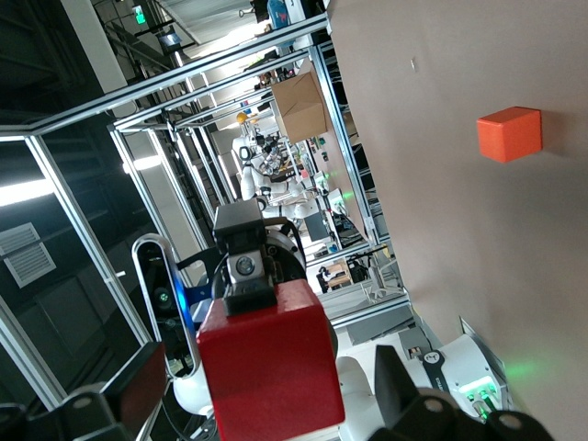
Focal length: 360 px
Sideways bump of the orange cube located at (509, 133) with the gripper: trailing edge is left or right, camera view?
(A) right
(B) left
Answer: B
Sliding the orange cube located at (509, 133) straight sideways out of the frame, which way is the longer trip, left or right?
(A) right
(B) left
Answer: B
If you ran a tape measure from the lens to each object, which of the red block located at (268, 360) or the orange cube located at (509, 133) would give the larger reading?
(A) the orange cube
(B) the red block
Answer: A
